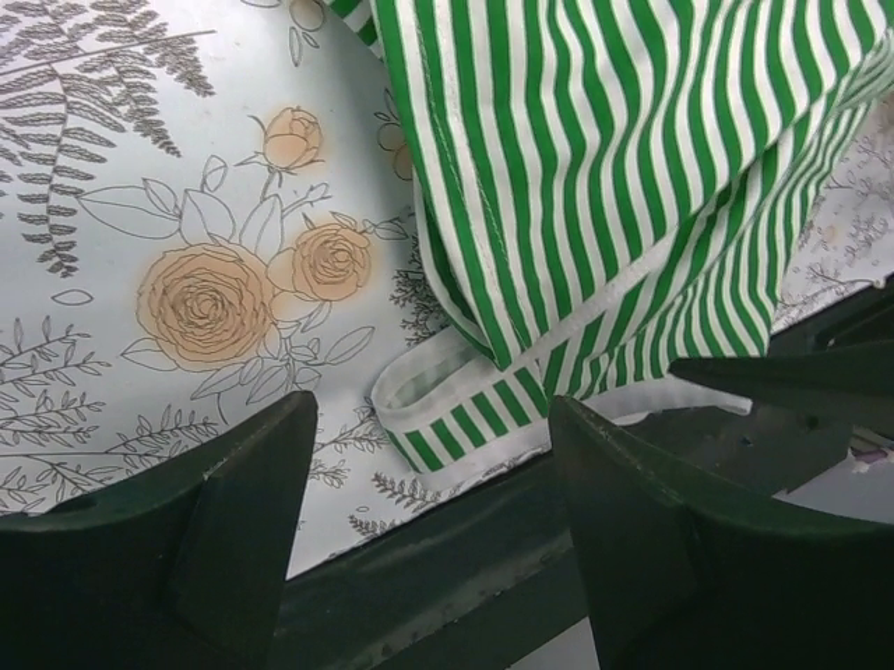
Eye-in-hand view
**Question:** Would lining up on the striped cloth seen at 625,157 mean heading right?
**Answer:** Yes

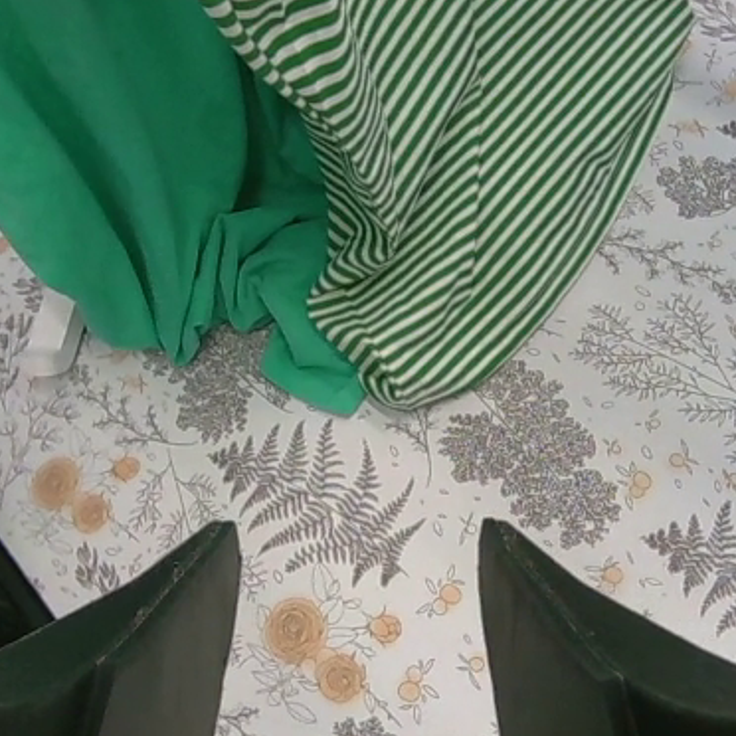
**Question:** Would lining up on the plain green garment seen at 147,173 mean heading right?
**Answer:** No

